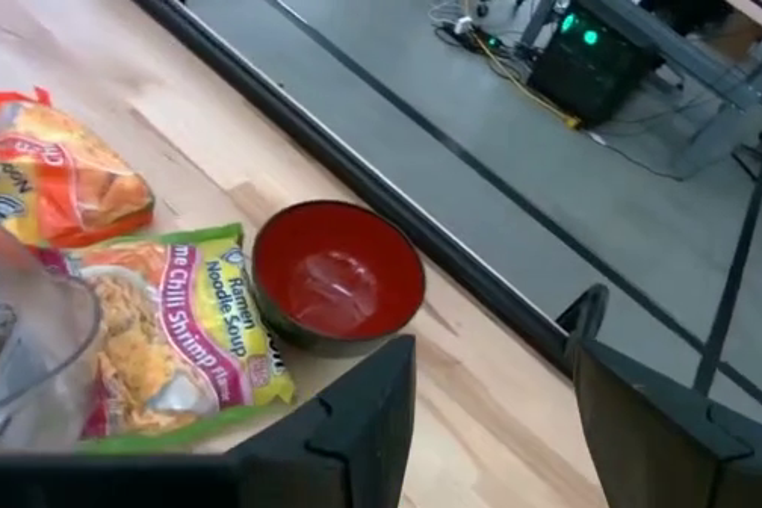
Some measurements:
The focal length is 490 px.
> Fingertips to the bowl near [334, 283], what's the distance (cm)? Round it. Answer in a sentence.
From the end effector fingertips to the bowl it is 26 centimeters.
